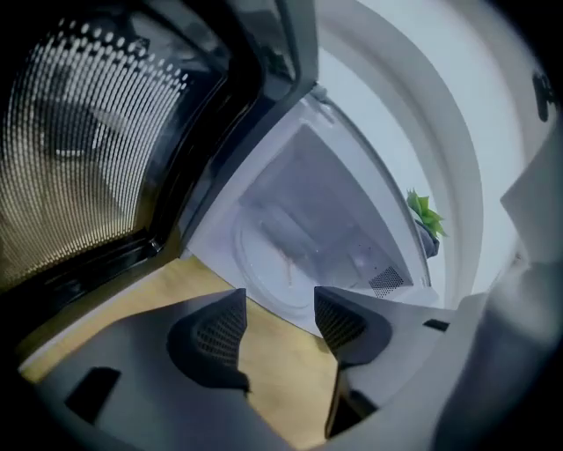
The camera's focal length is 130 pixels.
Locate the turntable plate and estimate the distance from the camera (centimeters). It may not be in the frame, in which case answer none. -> column 274, row 262, 26.0 centimetres
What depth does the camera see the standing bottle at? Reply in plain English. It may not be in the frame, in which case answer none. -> none
